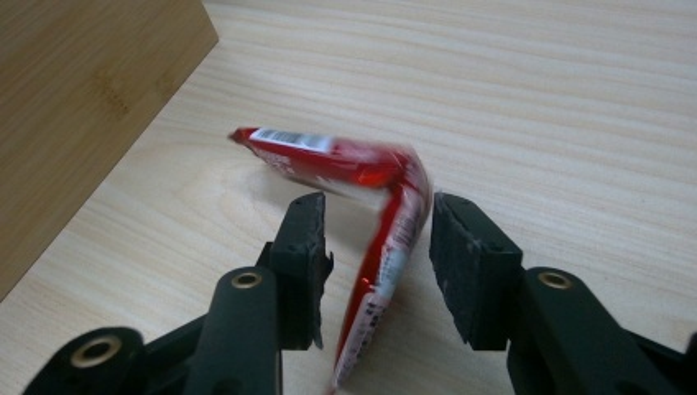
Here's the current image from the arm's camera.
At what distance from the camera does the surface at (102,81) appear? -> 6 in.
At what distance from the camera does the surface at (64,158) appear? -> 6 in.
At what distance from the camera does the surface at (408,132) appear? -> 6 in.
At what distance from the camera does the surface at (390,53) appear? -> 7 in.
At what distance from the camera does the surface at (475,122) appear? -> 6 in.
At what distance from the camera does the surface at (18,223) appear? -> 5 in.
